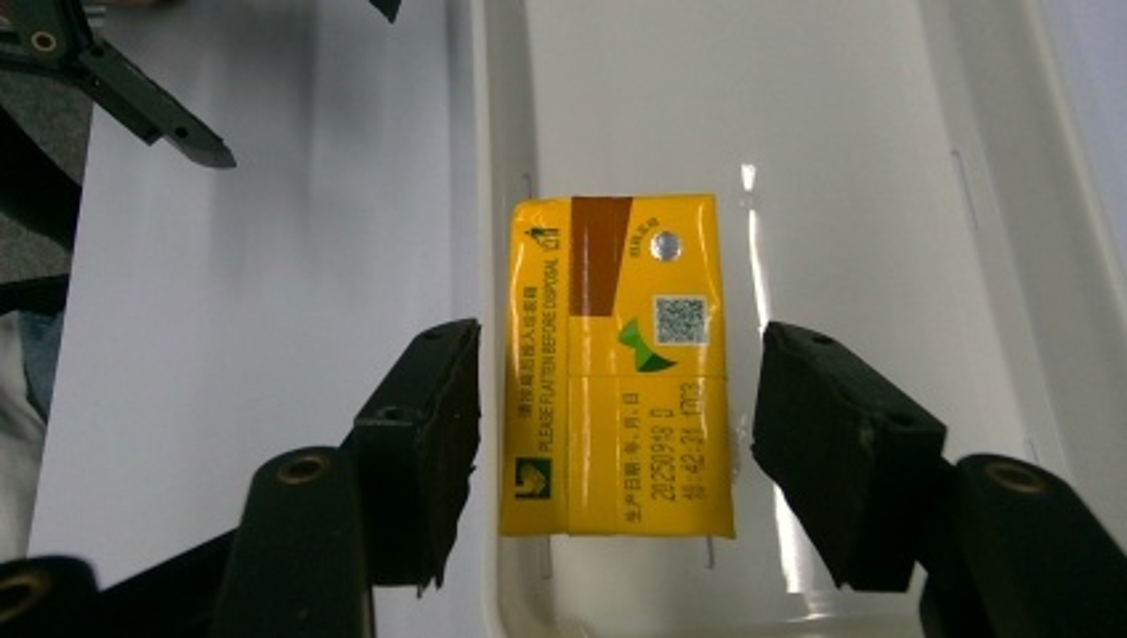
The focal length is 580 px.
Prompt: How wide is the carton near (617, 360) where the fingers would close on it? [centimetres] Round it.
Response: 4 centimetres

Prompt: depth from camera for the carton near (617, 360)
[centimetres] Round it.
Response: 11 centimetres

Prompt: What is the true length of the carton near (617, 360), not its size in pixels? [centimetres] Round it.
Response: 6 centimetres

